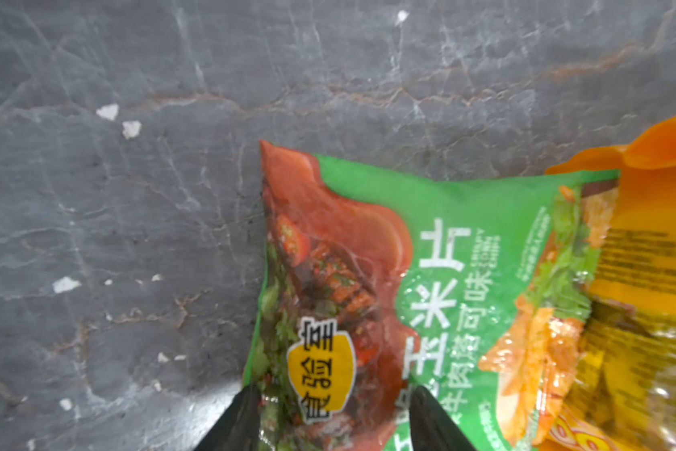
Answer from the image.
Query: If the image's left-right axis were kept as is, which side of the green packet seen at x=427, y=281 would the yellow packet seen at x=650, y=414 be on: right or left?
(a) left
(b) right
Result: b
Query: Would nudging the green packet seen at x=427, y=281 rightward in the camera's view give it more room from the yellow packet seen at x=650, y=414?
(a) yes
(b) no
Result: b
